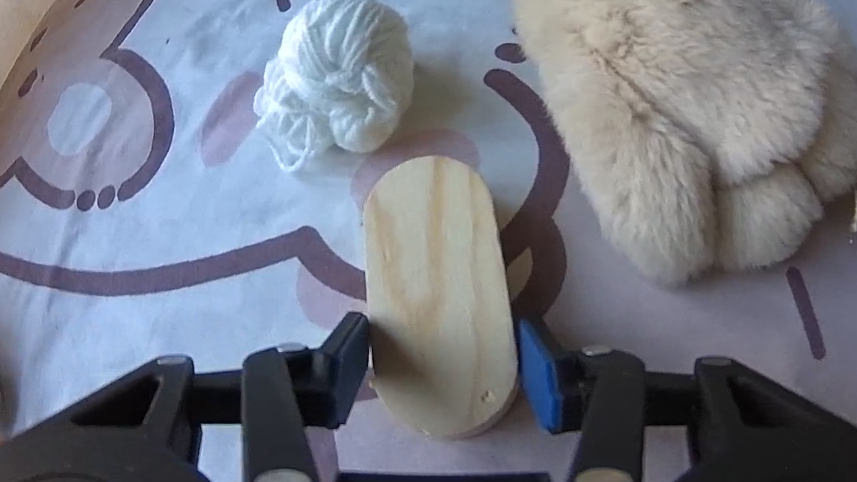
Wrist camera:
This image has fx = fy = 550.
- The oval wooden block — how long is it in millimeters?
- 78 mm
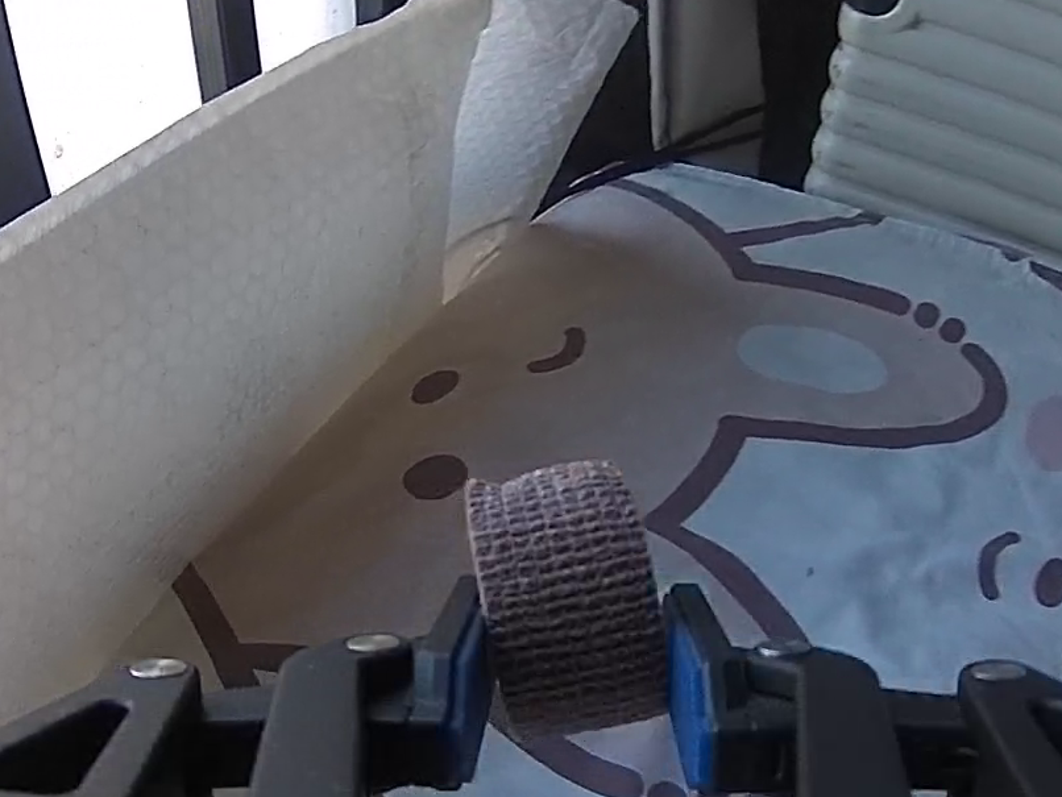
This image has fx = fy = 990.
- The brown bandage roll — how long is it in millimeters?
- 39 mm
